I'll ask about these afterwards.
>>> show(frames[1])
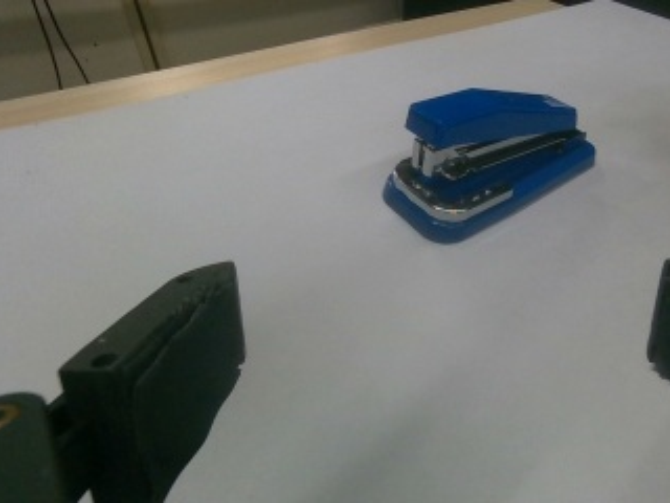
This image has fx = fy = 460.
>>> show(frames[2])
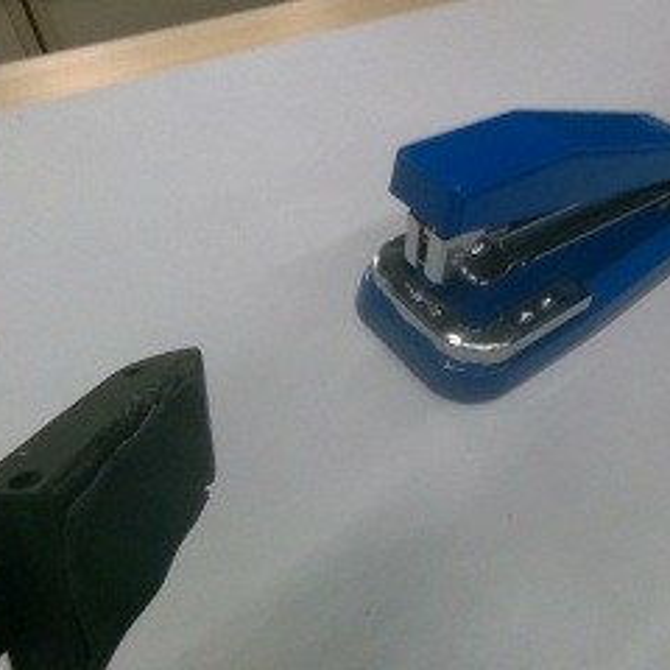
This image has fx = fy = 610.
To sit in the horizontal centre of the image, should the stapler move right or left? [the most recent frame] Left.
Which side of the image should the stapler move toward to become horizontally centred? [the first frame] Left.
